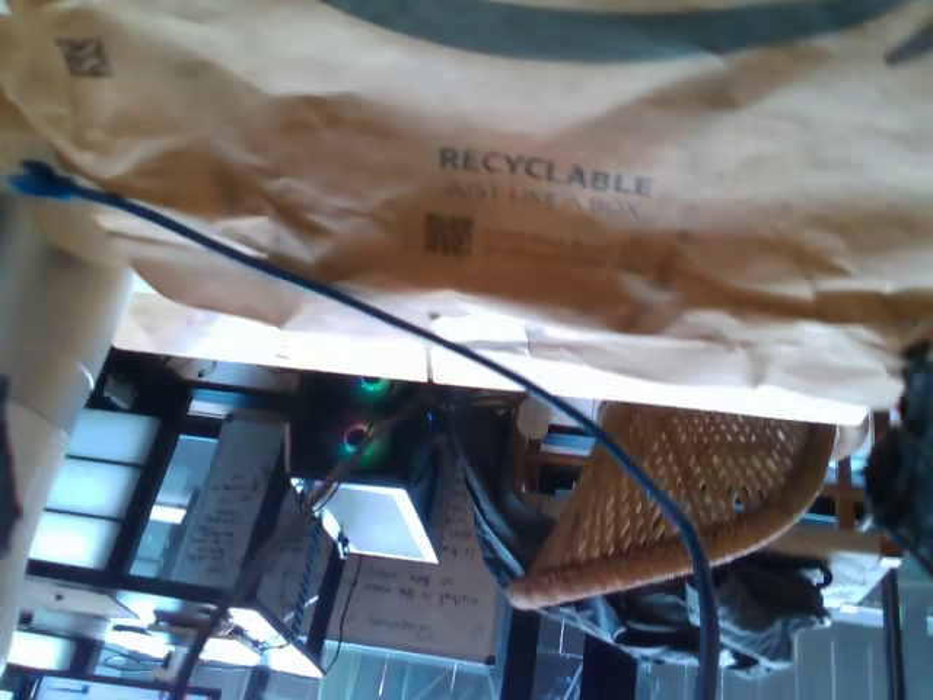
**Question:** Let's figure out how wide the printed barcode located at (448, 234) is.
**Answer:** Looks like 0.023 m.

